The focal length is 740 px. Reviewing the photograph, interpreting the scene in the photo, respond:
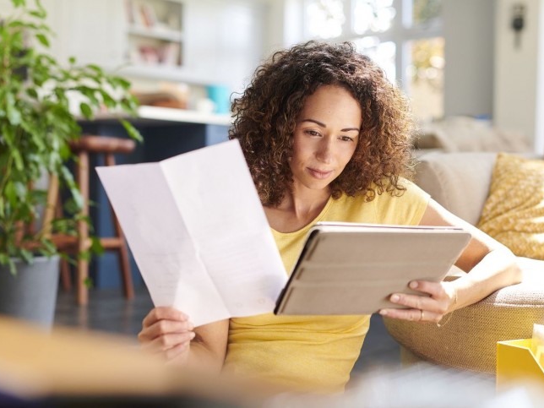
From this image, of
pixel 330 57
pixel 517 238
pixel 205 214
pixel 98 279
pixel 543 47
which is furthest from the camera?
pixel 543 47

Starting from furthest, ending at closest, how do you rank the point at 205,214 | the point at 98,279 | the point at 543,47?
the point at 543,47 > the point at 98,279 > the point at 205,214

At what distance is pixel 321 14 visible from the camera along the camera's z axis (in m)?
8.27

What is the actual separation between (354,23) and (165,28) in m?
2.01

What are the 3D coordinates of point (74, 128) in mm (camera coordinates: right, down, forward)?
(-728, -277, 2743)

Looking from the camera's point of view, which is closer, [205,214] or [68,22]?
[205,214]

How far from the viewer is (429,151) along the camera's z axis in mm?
2798

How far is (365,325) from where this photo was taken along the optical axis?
1.42 m

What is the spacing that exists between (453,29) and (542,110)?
1172mm

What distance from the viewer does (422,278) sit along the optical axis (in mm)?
1075

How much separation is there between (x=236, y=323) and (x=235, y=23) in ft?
23.5

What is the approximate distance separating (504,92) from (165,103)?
2.83 meters

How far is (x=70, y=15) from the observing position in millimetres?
6685

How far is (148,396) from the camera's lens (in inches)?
8.6

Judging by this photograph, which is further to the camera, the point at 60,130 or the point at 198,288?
the point at 60,130

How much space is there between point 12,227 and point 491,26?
492 cm

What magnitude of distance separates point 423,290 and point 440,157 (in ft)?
3.86

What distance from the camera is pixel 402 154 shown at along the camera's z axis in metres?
1.49

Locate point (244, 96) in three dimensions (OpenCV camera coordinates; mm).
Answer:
(-55, -215, 1491)

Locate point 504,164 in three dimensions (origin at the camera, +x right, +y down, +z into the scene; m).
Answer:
(0.69, -0.12, 2.22)

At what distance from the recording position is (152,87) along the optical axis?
24.4 ft

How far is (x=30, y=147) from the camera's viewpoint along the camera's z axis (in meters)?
2.63

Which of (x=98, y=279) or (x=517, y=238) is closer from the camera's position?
(x=517, y=238)
